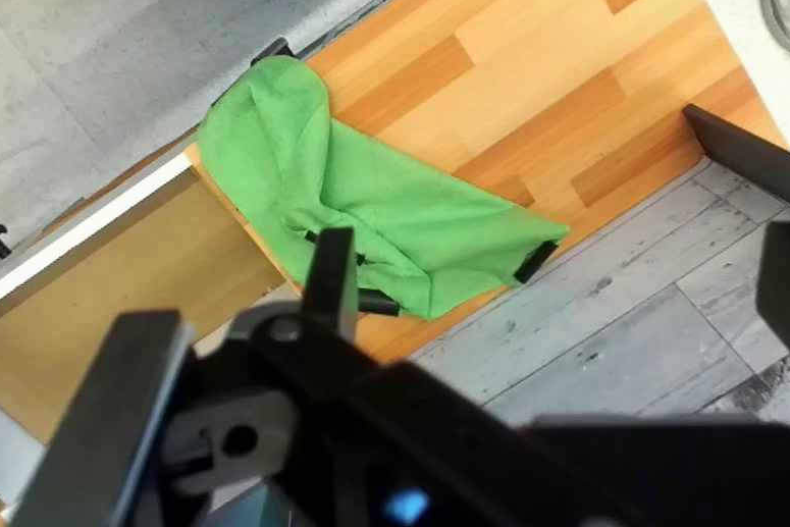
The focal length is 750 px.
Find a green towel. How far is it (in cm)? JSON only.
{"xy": [310, 176], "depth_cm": 57.1}
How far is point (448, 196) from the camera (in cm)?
58.5
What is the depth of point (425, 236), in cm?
59.2
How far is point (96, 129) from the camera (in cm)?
115.0
